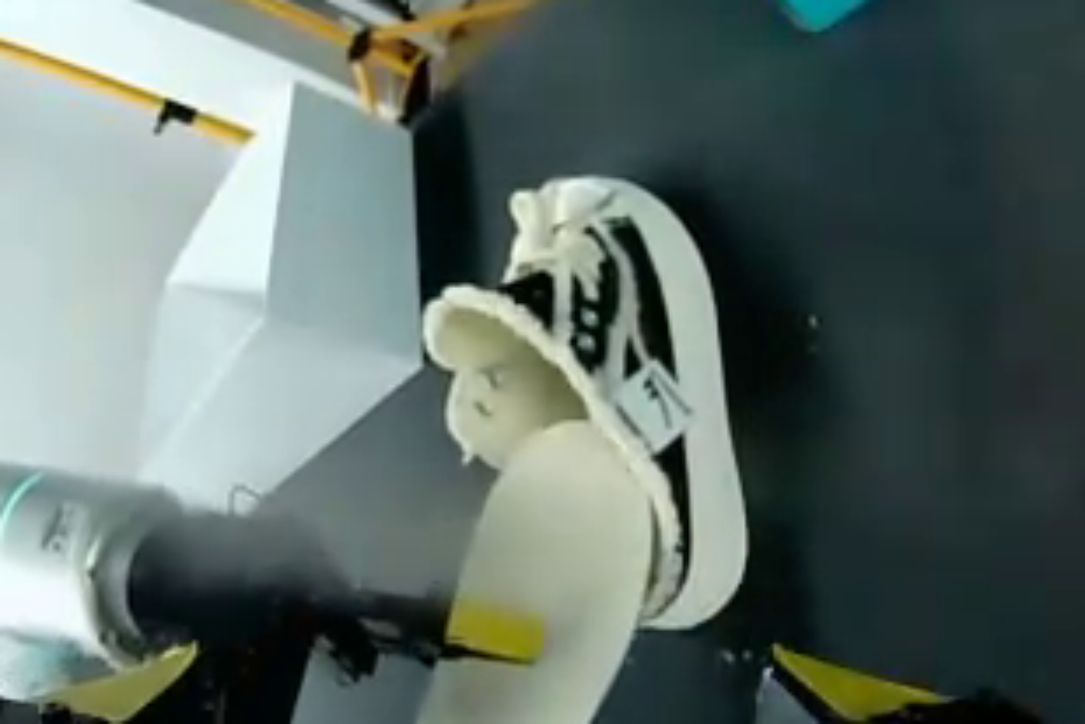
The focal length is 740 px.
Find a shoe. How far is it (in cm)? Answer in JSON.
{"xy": [600, 327], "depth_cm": 33.5}
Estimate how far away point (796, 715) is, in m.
0.085
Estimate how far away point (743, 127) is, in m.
0.385
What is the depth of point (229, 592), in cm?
30.7
